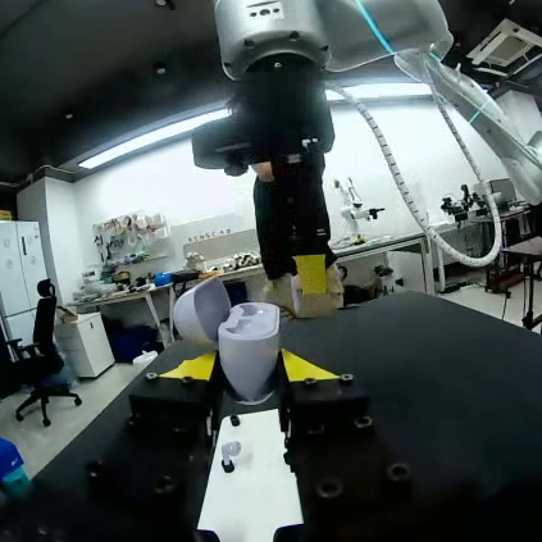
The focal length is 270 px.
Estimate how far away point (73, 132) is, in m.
2.909
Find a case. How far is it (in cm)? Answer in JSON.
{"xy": [247, 349], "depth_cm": 10.2}
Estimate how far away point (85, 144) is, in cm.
289.9
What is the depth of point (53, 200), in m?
2.933
